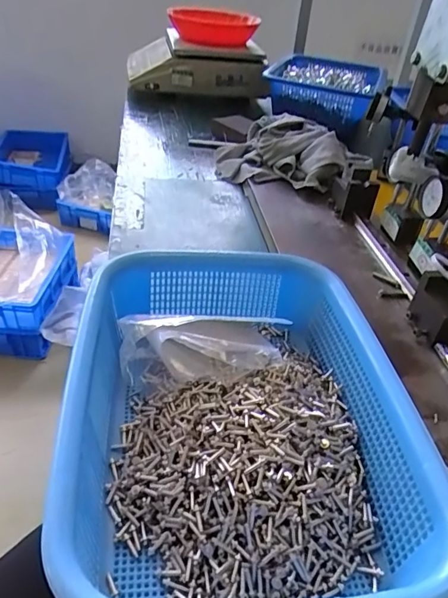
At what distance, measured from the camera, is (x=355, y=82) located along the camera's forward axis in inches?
40.15

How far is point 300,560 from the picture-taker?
0.258 metres

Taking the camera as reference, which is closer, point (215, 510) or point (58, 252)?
point (215, 510)

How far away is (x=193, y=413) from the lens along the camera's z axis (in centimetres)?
32.1

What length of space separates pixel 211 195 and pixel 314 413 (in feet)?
1.414

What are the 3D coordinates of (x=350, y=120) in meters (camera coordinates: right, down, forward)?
(0.244, -0.345, 0.906)

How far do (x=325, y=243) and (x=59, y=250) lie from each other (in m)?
1.149

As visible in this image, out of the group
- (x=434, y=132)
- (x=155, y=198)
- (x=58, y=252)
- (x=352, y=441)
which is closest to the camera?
(x=352, y=441)

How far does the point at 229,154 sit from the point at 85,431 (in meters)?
0.587

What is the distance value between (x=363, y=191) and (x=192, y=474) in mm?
437

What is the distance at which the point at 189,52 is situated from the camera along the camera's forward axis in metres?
0.930

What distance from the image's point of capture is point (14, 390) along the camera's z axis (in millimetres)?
1328

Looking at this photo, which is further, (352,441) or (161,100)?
(161,100)

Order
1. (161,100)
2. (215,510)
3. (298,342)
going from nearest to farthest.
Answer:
1. (215,510)
2. (298,342)
3. (161,100)

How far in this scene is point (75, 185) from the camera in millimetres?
2038

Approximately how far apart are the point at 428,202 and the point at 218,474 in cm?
32.1

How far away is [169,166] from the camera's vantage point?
750mm

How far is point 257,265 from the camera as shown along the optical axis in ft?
1.375

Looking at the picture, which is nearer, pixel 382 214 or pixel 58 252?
pixel 382 214

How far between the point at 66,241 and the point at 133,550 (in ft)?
4.558

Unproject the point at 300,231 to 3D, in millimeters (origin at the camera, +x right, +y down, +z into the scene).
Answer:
(94, -83, 574)

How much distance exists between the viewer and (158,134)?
0.853m

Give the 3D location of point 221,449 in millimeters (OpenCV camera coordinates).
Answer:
(-2, 94, 293)
